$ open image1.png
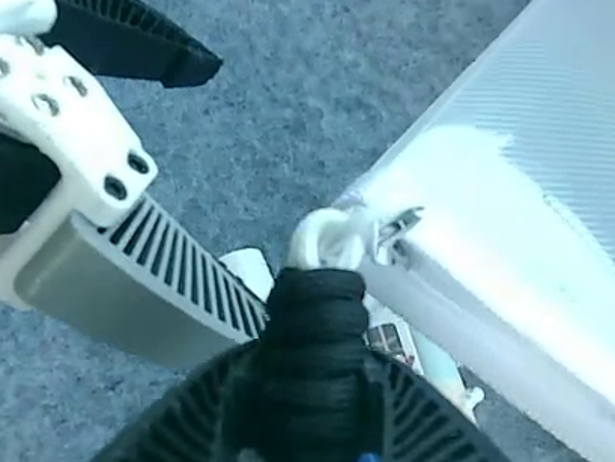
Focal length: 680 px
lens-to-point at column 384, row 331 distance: 21 centimetres.
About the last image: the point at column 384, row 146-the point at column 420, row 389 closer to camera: The point at column 420, row 389.
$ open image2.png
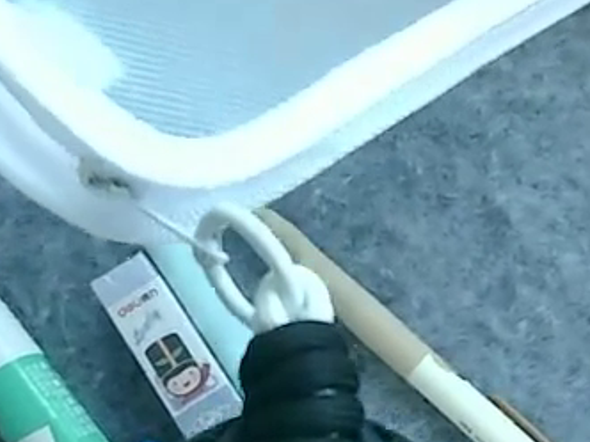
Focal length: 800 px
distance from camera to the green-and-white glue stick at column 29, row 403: 19 centimetres.
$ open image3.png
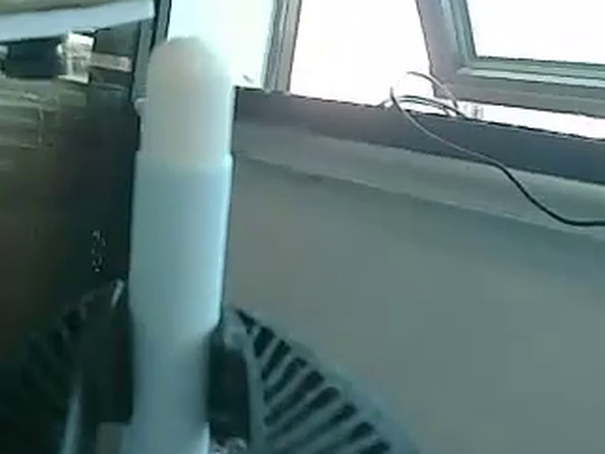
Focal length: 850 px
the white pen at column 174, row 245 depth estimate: 11 centimetres.
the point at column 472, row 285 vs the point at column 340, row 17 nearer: The point at column 472, row 285.
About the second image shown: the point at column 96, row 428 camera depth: 20 centimetres.
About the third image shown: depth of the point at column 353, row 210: 63 centimetres.
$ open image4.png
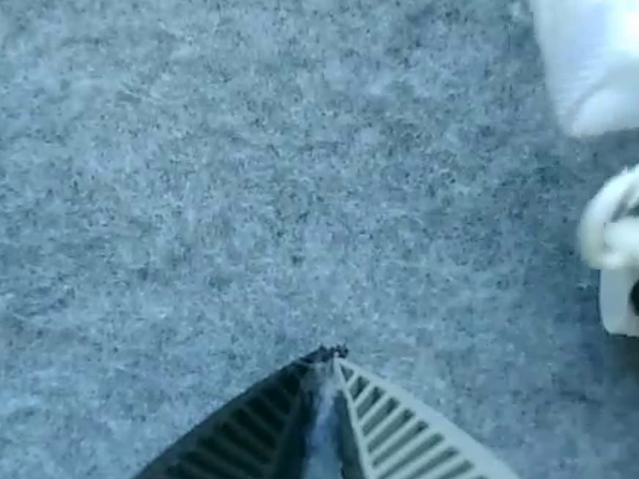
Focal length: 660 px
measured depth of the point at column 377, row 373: 13 centimetres.
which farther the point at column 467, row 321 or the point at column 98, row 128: The point at column 98, row 128.
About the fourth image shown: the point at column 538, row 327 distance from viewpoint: 13 centimetres.
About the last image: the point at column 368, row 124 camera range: 14 centimetres.
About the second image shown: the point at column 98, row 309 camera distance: 22 centimetres.
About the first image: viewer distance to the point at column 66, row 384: 22 centimetres.
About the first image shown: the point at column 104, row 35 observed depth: 17 centimetres.
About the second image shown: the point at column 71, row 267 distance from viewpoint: 22 centimetres.
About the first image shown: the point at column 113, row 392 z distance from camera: 22 centimetres.
